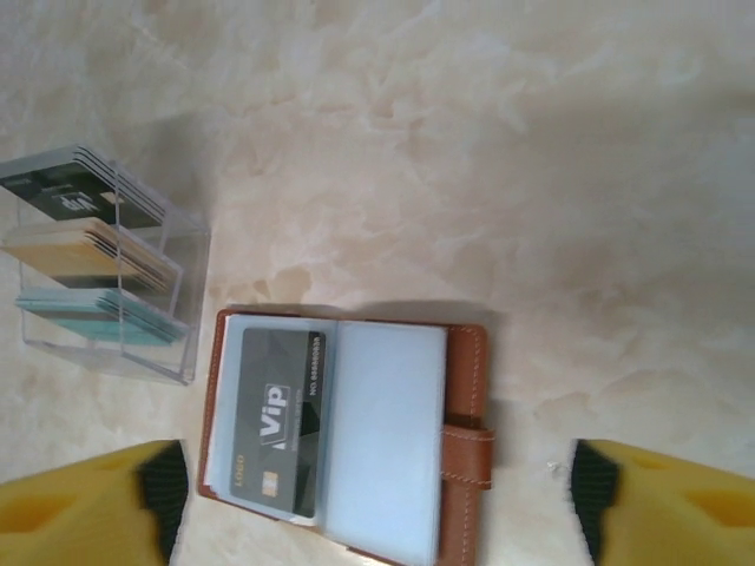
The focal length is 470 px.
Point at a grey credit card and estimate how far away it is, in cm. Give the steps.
Location: (278, 406)
Edge pixels: (271, 506), (285, 330)
Apparent span = sqrt((285 - 271)^2 + (506 - 330)^2) = 177 px
Physical span ≈ 8.4 cm
Depth = focal length * physical span / apparent span = 470 * 8.4 / 177 = 22.3 cm
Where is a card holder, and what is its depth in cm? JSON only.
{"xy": [467, 442], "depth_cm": 17.7}
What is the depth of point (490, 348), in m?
0.197
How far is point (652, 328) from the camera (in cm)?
16.9
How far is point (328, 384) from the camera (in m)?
0.215
